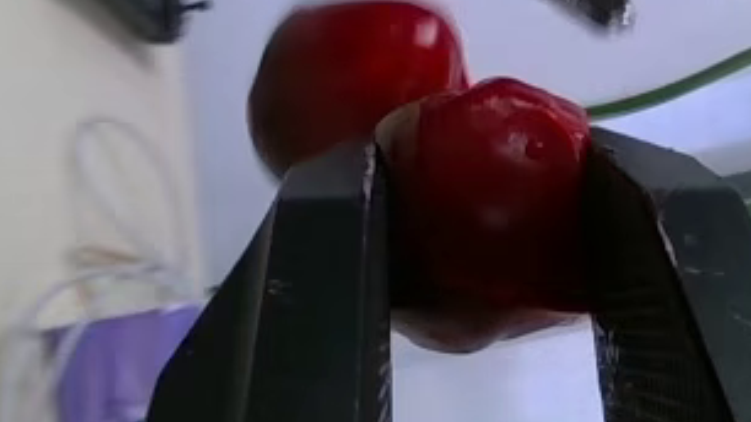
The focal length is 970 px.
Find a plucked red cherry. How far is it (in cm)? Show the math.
Position in the image: (349, 60)
Edge pixels: (249, 109), (450, 23)
Size in pixels = √((450 − 249)² + (109 − 23)²) = 219 px
Physical size ≈ 2.7 cm
Depth = focal length × physical size ÷ size in pixels = 970 × 2.7 ÷ 219 = 12.0 cm
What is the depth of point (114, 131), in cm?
55.4
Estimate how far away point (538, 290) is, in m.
0.092
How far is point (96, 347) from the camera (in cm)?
40.5
